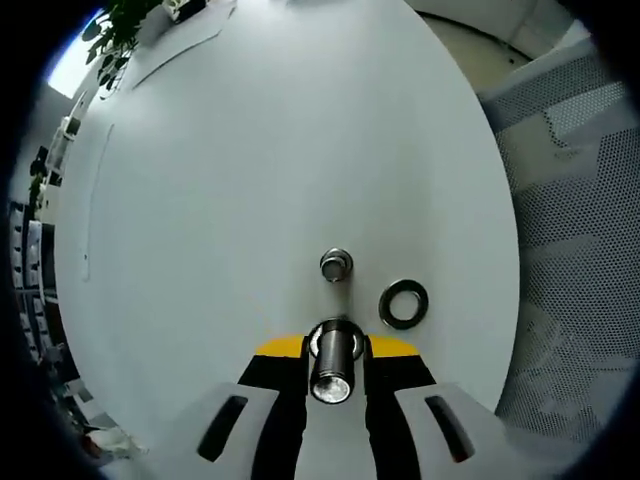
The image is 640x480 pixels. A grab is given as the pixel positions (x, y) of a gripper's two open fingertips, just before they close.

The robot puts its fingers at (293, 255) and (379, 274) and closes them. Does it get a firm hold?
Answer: Yes

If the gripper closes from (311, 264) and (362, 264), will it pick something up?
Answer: Yes

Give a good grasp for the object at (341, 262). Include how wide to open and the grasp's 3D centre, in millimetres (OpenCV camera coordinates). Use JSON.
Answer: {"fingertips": [[305, 264], [368, 266]], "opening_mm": 41, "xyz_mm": [2, 15, 139]}

